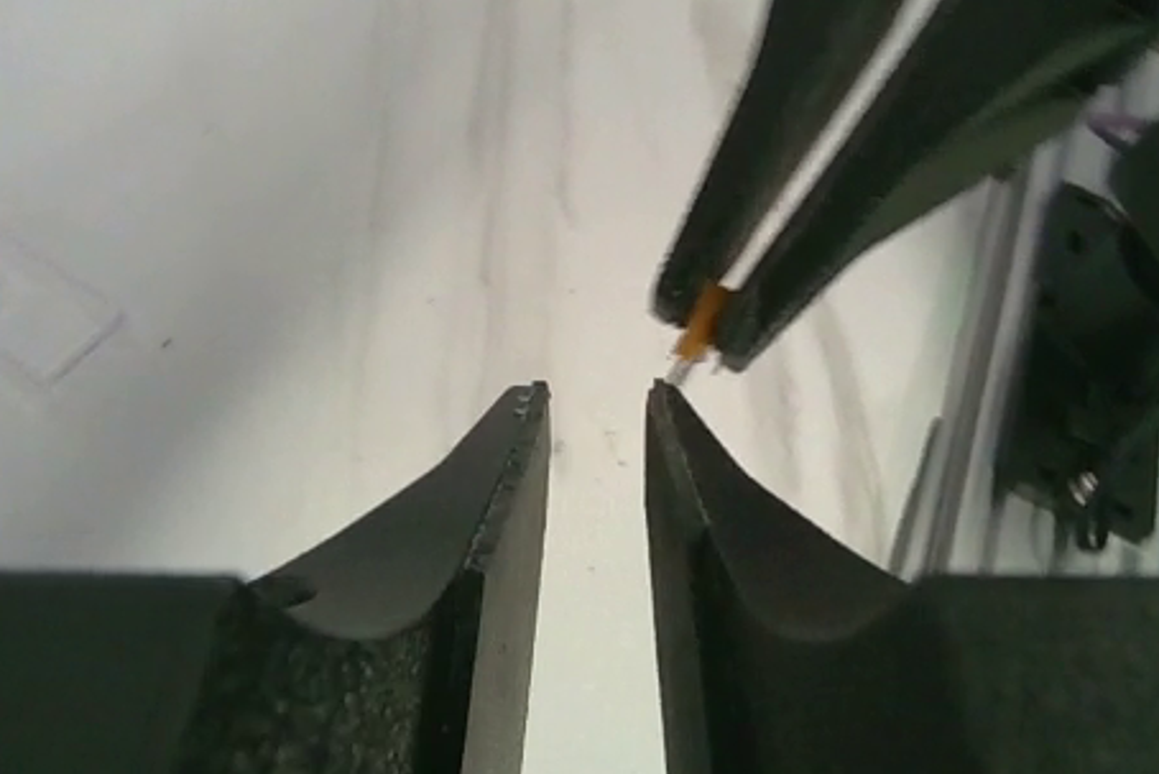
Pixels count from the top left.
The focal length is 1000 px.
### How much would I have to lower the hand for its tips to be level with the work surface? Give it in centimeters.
22.0 centimeters.

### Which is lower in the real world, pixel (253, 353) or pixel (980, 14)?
Pixel (253, 353).

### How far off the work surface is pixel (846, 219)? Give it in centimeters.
25.3 centimeters.

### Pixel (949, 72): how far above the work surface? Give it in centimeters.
27.5 centimeters.

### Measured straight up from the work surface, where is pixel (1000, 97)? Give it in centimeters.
27.6 centimeters.

